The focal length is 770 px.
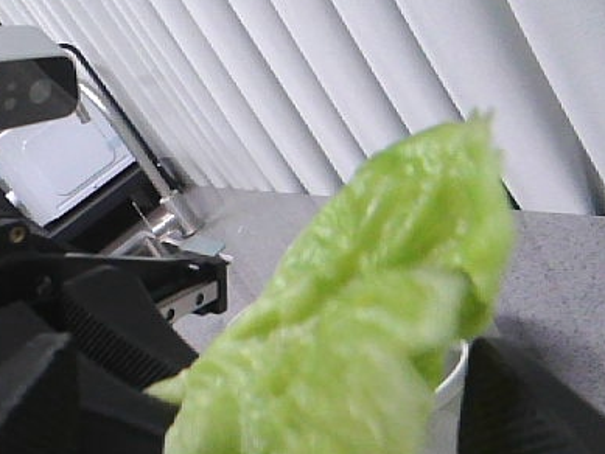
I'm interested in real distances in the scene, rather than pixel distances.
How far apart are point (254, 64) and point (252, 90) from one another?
6.4 centimetres

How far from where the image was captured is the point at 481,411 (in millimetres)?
112

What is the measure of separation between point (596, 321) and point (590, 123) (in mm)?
178

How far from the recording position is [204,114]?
4.859 ft

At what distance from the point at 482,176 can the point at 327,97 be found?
99.9 centimetres

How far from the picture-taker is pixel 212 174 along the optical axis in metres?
1.683

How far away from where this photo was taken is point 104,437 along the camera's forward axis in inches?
6.88

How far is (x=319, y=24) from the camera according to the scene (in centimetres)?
99.6

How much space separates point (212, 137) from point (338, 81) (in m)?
0.540

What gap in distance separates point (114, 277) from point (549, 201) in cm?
70.0

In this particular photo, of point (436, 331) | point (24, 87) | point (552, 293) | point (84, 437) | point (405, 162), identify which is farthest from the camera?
point (552, 293)

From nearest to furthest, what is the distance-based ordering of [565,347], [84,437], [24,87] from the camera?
[84,437] → [24,87] → [565,347]

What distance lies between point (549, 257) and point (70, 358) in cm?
77.6

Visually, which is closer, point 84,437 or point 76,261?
point 84,437

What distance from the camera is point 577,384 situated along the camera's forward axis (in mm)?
640

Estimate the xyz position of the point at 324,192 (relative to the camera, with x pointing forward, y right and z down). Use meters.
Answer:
(1.326, 0.038, -0.060)

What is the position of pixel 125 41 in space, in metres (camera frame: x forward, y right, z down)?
(1.517, -0.353, -0.371)

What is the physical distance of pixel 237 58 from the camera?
1.244 meters

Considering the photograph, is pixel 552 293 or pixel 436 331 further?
pixel 552 293

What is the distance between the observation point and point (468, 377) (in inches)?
4.65

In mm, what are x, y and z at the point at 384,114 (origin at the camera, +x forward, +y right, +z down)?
(1020, 109, -149)

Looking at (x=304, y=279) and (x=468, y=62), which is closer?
(x=304, y=279)

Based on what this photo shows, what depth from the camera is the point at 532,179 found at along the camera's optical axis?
33.22 inches
